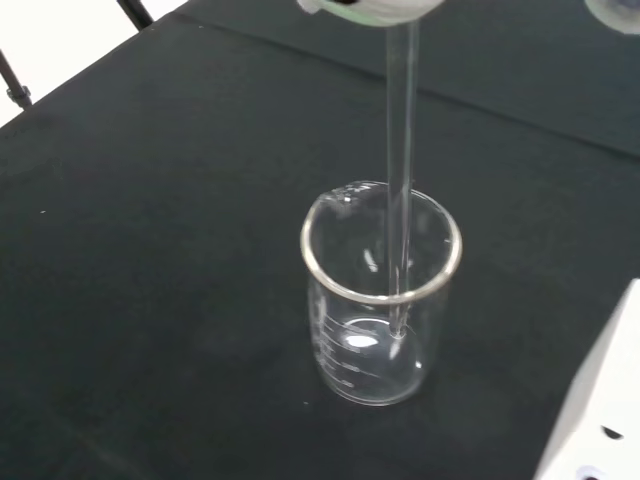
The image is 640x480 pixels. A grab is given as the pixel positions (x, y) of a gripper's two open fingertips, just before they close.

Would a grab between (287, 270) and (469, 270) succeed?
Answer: Yes

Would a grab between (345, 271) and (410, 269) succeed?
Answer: No

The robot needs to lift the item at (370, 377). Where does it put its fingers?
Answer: [[283, 266], [477, 283]]

